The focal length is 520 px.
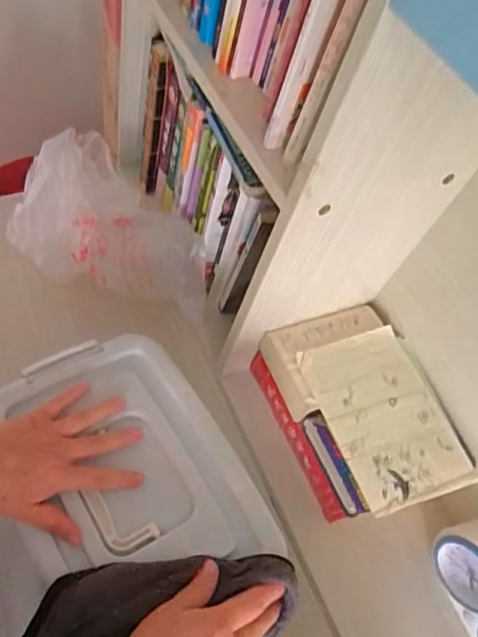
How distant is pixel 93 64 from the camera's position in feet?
3.87

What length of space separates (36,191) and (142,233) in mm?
151

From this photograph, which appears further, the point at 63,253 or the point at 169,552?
the point at 63,253

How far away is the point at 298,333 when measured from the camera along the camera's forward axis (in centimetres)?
64.1

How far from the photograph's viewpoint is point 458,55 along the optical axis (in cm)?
28.1

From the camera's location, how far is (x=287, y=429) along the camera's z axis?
0.66 m

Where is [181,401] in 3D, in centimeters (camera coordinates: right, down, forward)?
(-6.2, 8.5, 51.7)

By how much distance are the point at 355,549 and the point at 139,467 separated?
0.30 m

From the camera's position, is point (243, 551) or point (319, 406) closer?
point (243, 551)

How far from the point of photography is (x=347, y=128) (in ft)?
1.26

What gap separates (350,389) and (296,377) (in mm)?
60

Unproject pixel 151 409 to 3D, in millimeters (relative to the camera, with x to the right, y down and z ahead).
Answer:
(-90, 91, 501)

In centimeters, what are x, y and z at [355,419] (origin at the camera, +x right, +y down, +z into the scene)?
(12.0, 11.2, 59.2)

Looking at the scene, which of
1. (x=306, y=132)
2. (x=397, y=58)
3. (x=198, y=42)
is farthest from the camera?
(x=198, y=42)

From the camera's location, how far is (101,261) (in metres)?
0.67

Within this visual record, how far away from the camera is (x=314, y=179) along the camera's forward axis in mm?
414

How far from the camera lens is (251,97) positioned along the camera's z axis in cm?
51.9

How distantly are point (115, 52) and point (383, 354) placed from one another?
69.0 centimetres

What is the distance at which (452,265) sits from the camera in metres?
0.59

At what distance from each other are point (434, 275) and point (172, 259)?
30.6 cm

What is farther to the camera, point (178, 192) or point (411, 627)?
point (178, 192)

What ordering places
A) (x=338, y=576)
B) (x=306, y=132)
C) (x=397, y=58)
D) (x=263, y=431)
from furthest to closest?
(x=263, y=431)
(x=338, y=576)
(x=306, y=132)
(x=397, y=58)

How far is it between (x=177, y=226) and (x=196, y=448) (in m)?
0.33
